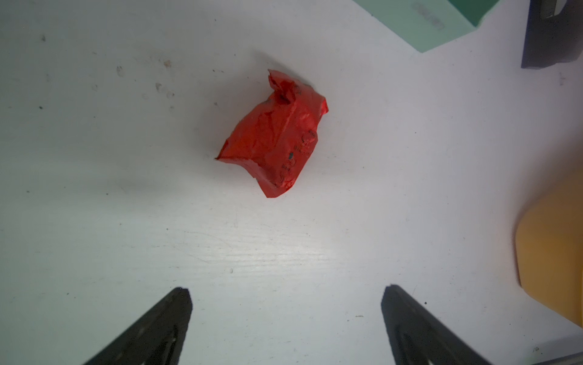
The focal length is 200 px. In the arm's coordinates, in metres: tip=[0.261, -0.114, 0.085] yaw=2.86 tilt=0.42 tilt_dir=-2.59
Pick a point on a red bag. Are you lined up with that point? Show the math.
Red bag: pixel (270, 143)
Going straight down, the gripper lands at: (262, 230)
Gap right in the image ≈ 0.002 m
Gap up in the image ≈ 0.066 m
Image right, in the arm's axes = (cos(yaw), sin(yaw)) = (cos(2.86), sin(2.86)) = (-0.961, 0.278)
Image up, in the arm's axes = (-sin(yaw), cos(yaw)) = (-0.278, -0.961)
Move = gap right · image right + gap up · image up = 0.002 · (-0.961, 0.278) + 0.066 · (-0.278, -0.961) = (-0.020, -0.063) m
Goal = tip + move = (0.261, -0.114) + (-0.020, -0.063) = (0.241, -0.177) m
Length of the move = √((-0.020)² + (-0.063)²) = 0.066 m
Lined up (within 0.02 m)? 0.066 ≥ 0.02, so no
